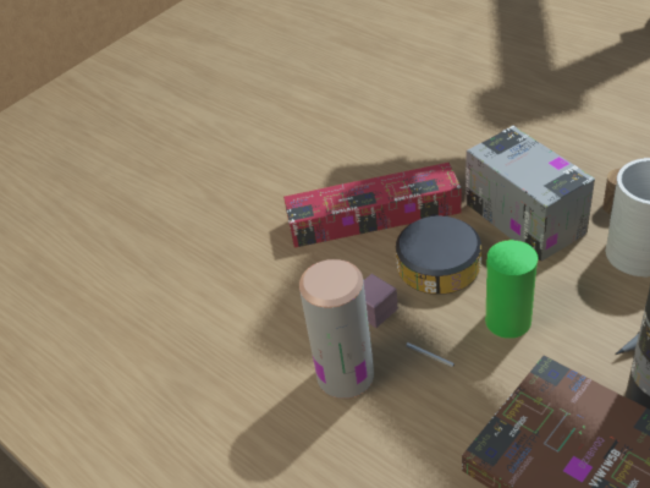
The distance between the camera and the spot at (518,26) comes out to 118.9 cm.
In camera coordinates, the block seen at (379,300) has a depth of 81.1 cm.
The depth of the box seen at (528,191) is 83.3 cm.
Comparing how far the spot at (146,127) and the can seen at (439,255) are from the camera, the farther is the spot at (146,127).
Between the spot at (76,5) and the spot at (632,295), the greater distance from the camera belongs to the spot at (76,5).
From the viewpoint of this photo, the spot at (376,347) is 81.1 cm away.
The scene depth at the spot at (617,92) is 105.5 cm.
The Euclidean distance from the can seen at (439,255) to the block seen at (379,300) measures 8.0 cm.
